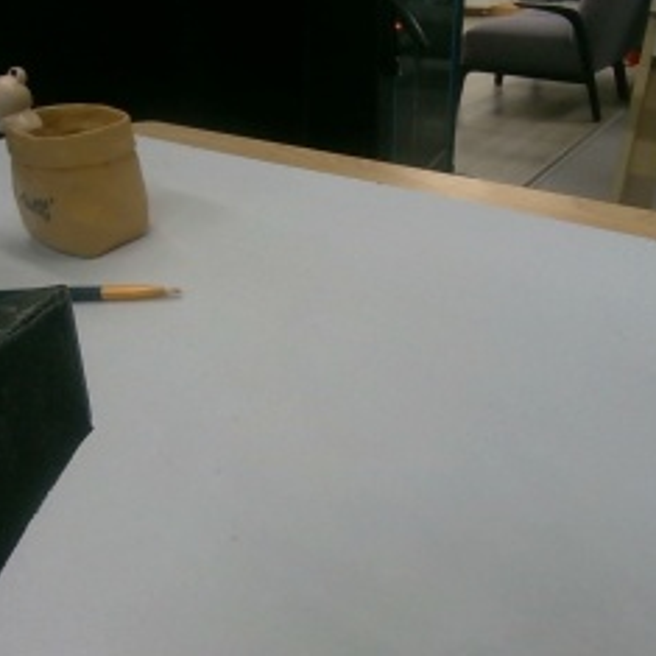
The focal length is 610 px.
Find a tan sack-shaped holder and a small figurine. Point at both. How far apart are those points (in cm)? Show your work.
Tan sack-shaped holder: pixel (73, 157), depth ≈ 34.5 cm
Small figurine: pixel (4, 90), depth ≈ 34.8 cm
Gap in the image plane ≈ 5.8 cm
Depth gap = 34.8 - 34.5 = 0.3 cm
Straight-line distance = √(gap in the image plane² + depth gap²) = √(5.8² + 0.3²) = 5.8 cm
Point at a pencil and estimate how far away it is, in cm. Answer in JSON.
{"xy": [110, 291], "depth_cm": 33.2}
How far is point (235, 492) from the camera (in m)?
0.22
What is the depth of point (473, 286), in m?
0.34
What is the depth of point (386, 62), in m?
1.54
